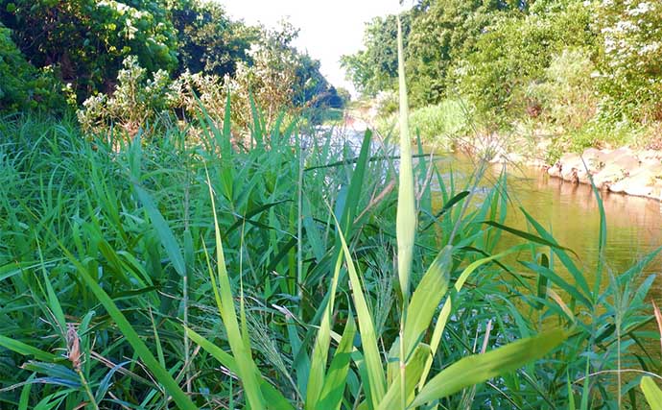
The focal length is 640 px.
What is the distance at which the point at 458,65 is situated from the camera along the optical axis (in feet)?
63.6

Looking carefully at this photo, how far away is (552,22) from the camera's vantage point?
572 inches

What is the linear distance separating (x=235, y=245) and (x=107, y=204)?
0.32m

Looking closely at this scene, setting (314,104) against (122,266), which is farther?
(314,104)

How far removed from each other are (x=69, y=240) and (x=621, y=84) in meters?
11.5

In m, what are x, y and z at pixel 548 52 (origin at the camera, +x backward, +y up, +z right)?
(-11.61, 2.76, 3.93)

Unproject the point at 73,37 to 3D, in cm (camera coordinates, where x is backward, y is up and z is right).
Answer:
(-697, 181, -280)

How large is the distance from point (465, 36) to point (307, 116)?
26132 millimetres

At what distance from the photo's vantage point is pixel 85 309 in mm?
1276

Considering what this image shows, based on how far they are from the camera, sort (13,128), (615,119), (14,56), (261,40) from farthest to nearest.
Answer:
(615,119)
(261,40)
(14,56)
(13,128)

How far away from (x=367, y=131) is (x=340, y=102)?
1.75 meters

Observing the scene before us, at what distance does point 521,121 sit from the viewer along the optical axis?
4.11 feet

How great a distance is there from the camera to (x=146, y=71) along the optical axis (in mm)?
6832

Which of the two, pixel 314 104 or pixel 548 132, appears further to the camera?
pixel 314 104

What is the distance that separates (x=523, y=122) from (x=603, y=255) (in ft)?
1.07

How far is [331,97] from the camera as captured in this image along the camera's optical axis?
3842 mm

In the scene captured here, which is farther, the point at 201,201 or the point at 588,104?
the point at 588,104

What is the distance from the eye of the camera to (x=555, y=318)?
321cm

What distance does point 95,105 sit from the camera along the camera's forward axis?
5547mm

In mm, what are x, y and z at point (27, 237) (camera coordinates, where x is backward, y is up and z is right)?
(-1606, -82, -761)

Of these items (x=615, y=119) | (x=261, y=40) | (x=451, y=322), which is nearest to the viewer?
(x=451, y=322)

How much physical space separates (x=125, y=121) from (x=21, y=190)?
331cm

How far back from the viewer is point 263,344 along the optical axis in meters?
0.68
